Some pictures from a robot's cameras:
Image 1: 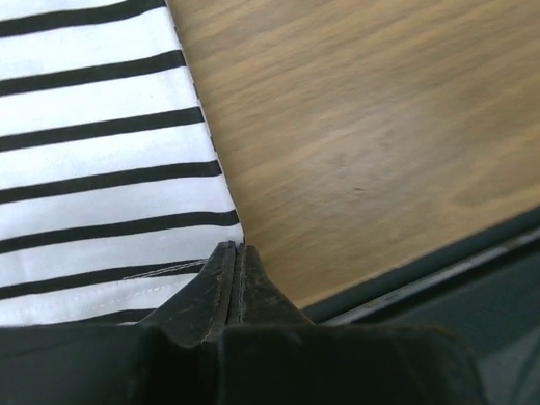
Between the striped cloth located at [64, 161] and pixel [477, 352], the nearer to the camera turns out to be the striped cloth located at [64, 161].
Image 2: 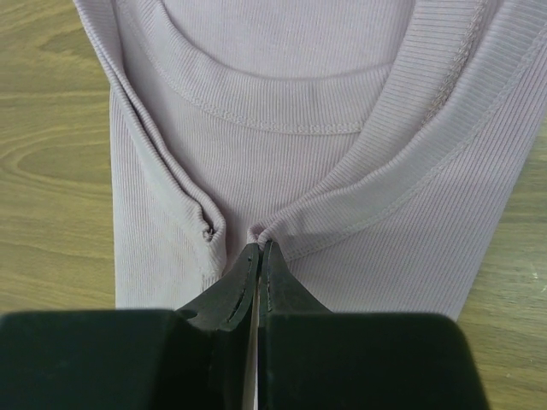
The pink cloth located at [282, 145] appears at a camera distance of 6.3 inches.
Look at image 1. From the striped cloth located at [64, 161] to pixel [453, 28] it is 6.0 inches.
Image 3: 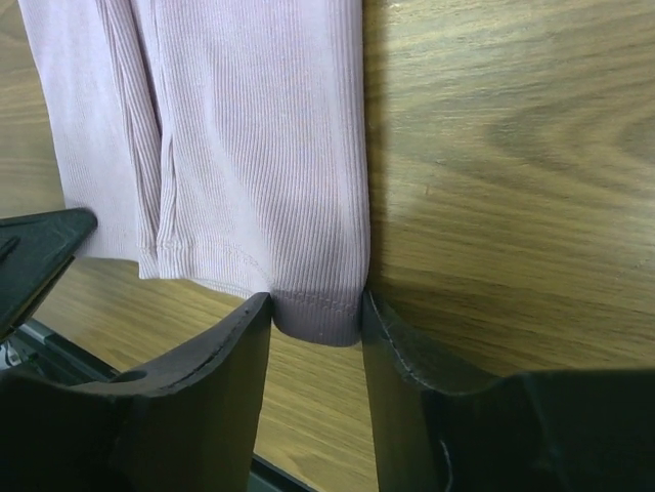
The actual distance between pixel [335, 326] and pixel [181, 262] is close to 3.4 inches.
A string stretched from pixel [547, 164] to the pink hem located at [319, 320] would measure 3.5 inches.
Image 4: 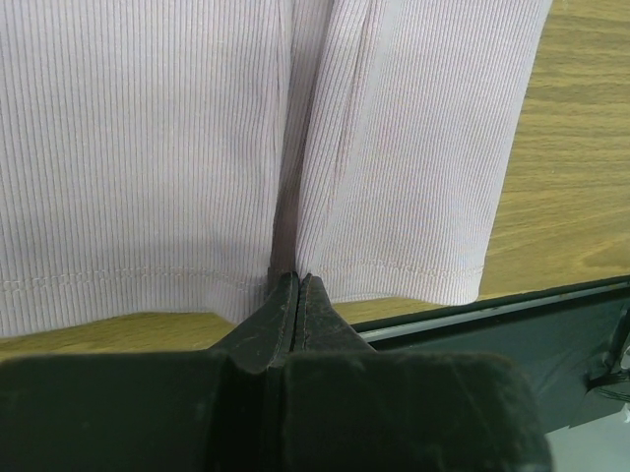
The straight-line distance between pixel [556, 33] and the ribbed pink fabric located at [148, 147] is 6.7 inches.
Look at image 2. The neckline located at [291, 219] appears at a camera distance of 6.0 inches.
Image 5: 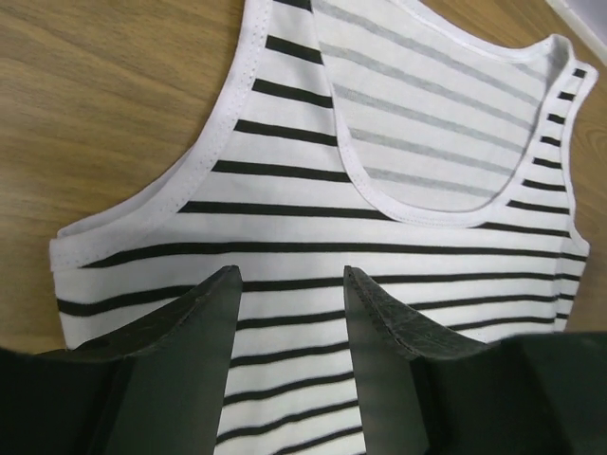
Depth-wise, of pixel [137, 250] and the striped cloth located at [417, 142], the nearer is pixel [137, 250].
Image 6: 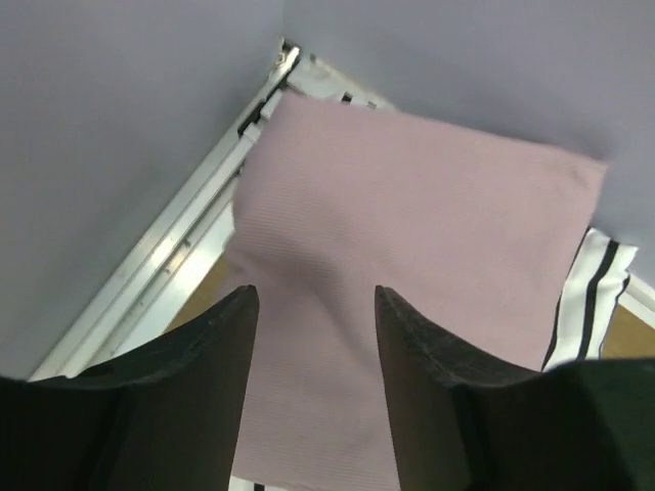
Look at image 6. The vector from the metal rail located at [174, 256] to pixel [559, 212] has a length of 8.8 inches.
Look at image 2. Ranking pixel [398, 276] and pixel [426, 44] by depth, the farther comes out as pixel [398, 276].
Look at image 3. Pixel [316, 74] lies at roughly 4.9 inches from the camera.
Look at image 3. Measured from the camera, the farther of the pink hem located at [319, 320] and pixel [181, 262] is pixel [181, 262].
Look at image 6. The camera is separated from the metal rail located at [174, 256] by 9.5 inches.
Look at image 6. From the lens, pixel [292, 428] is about 7.9 inches away.
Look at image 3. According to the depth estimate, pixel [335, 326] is 5.8 inches from the camera.
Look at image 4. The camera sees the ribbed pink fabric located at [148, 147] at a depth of 4.8 inches.
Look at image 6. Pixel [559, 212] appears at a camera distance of 8.6 inches.
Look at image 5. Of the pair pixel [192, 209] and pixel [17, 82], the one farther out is pixel [192, 209].
